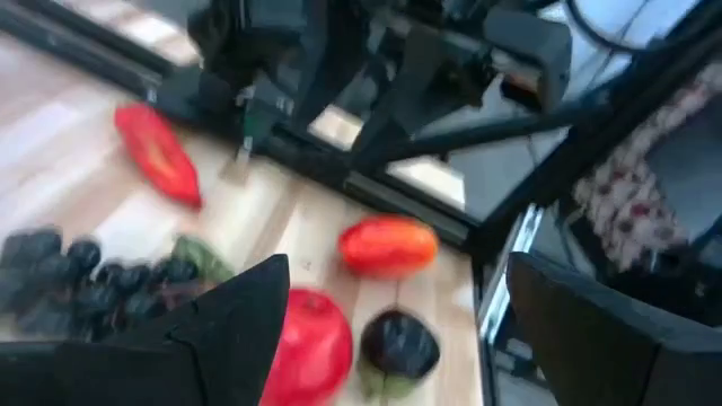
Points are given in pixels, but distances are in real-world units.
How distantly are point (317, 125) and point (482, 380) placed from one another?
38.2 centimetres

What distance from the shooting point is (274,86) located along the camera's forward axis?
0.472 meters

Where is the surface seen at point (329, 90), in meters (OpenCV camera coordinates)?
(-0.021, -0.072, 0.226)

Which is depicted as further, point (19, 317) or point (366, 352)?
point (366, 352)

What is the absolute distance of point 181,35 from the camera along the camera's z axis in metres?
0.527

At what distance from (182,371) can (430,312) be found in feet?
1.162

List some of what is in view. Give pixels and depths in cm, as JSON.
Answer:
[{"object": "apple", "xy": [310, 345], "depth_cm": 22.6}]

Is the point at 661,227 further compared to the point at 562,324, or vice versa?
the point at 661,227

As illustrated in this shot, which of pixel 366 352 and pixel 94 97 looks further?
pixel 94 97

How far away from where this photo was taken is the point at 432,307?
39.2 centimetres

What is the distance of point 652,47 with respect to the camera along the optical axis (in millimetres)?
312

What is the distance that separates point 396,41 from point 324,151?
0.245 meters

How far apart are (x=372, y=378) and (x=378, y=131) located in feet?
0.635

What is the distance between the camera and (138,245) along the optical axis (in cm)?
28.9

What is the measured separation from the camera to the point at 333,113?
57.7cm

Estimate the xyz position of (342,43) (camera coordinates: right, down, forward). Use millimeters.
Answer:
(-13, -97, 217)

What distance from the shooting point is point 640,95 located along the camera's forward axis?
1.074ft

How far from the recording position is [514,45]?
0.143 metres
